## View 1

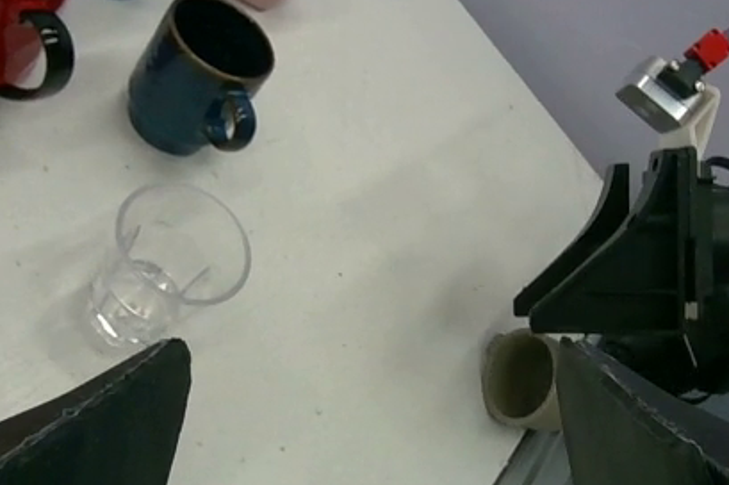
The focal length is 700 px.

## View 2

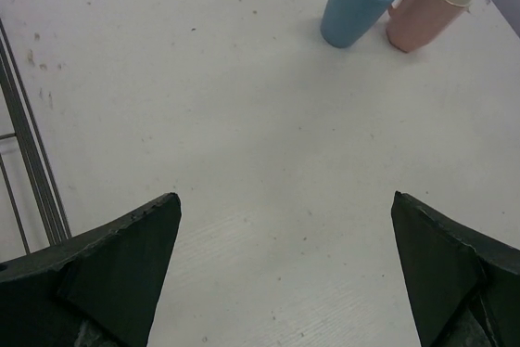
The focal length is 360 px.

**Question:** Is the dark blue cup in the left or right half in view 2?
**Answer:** Right.

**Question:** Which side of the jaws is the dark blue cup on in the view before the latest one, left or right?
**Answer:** Left.

